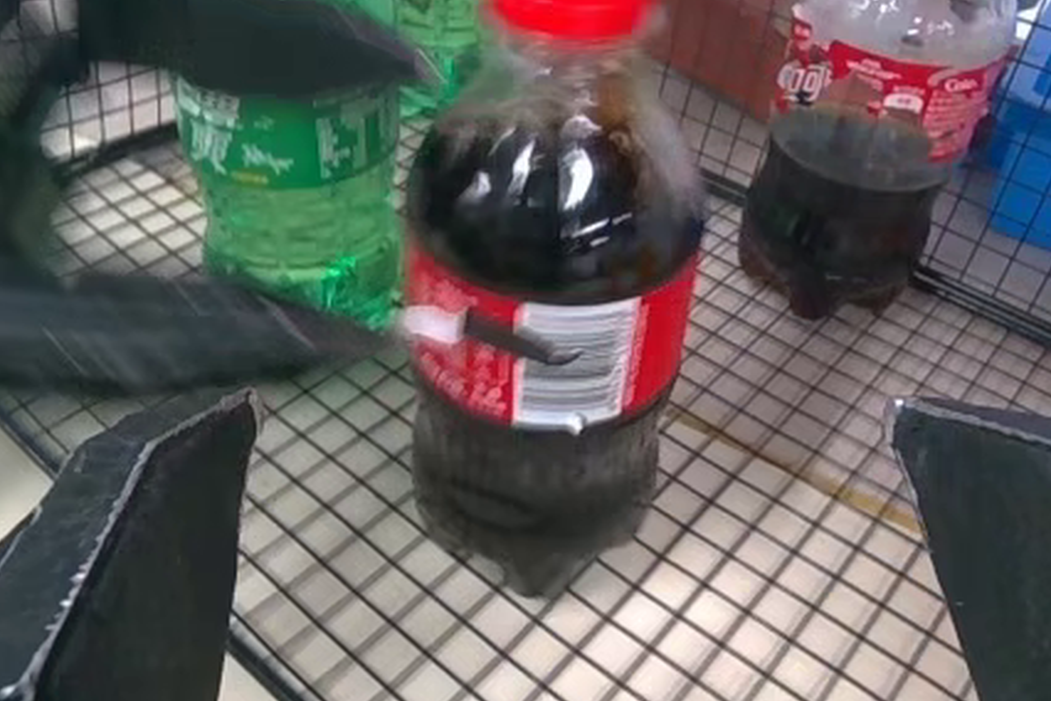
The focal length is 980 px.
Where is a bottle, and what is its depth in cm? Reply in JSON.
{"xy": [904, 13], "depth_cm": 29.3}
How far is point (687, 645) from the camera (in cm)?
24.7
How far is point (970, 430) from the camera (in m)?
0.090
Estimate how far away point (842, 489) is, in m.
0.292
